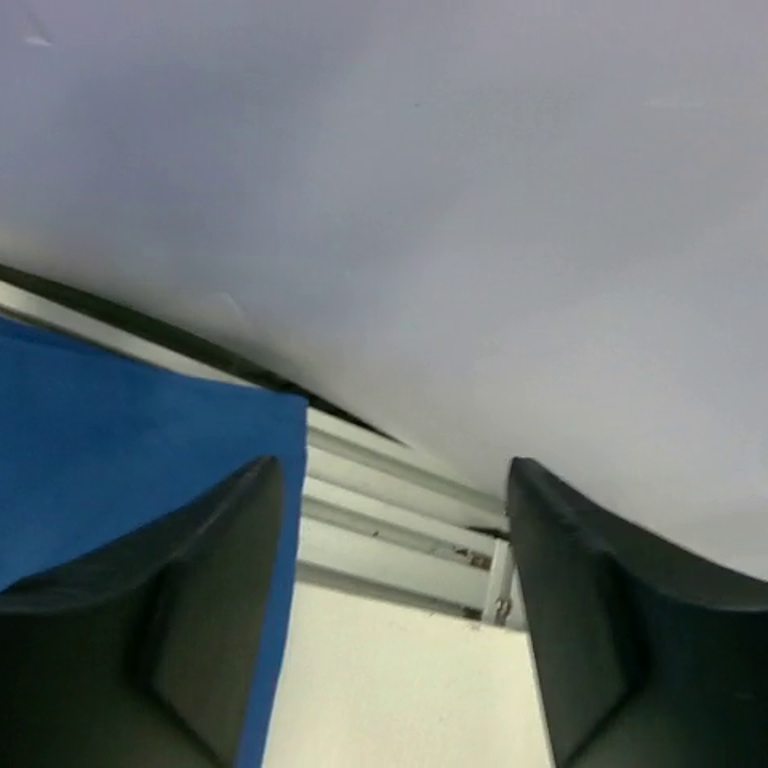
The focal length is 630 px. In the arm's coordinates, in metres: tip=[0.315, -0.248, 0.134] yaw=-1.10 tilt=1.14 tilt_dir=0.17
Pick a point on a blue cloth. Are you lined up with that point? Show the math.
Blue cloth: at (37, 444)
Where the gripper would land, going straight down: (196, 477)
Gap right in the picture ≈ -0.062 m
Gap up in the picture ≈ 0.011 m
Picture right, in the arm's axes = (cos(yaw), sin(yaw)) = (cos(-1.10), sin(-1.10)) = (0.454, -0.891)
Picture up, in the arm's axes = (-sin(yaw), cos(yaw)) = (0.891, 0.454)
Move = gap right × picture right + gap up × picture up = -0.062 × (0.454, -0.891) + 0.011 × (0.891, 0.454) = (-0.018, 0.060) m
Goal = tip + move = (0.315, -0.248) + (-0.018, 0.060) = (0.297, -0.188) m
Distance to move = √((-0.018)² + 0.060²) = 0.063 m
Lined up (within 0.02 m)? 0.063 ≥ 0.02, so no
